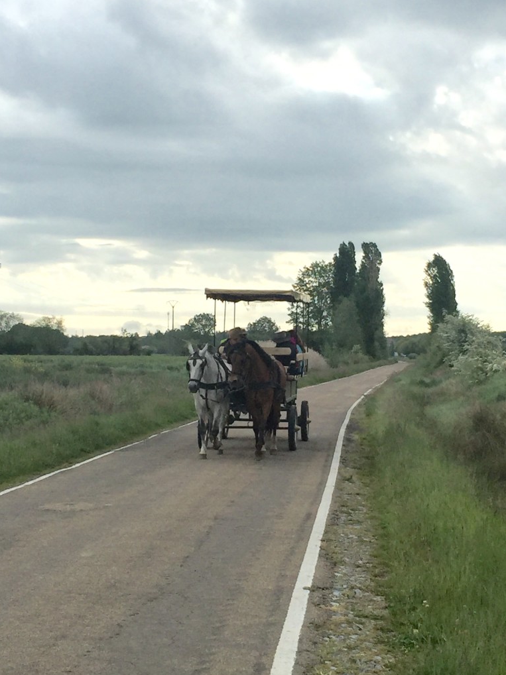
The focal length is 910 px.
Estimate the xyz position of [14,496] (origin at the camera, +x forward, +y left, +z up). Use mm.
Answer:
(13164, 3440, -2289)

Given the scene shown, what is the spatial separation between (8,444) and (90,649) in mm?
11620

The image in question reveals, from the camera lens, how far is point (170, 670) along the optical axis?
590cm

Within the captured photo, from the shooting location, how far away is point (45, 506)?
12.1 meters

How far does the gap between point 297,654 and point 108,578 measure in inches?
97.1

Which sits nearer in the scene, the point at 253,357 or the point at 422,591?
the point at 422,591

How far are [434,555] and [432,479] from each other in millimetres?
5004

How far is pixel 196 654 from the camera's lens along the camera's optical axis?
20.4 feet

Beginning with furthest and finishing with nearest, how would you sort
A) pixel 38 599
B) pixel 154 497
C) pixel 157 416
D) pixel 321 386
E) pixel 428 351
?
pixel 428 351 > pixel 321 386 > pixel 157 416 > pixel 154 497 > pixel 38 599

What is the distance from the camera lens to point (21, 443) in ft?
58.2

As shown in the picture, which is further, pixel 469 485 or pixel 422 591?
pixel 469 485

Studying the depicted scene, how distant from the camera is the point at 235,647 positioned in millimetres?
6405

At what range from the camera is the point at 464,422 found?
24.7 meters

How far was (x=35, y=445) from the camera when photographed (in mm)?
18078

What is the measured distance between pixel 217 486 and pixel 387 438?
7436mm

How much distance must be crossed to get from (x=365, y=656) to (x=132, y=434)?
17015 millimetres

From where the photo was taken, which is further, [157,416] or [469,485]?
[157,416]

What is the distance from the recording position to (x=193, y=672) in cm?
589

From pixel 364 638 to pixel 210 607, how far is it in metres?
1.31

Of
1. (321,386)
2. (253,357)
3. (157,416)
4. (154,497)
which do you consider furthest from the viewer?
(321,386)

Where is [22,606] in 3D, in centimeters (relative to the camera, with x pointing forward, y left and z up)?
(723, 182, -213)

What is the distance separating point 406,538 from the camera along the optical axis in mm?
9974

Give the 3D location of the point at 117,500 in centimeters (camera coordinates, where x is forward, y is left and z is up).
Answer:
(1257, 186, -225)
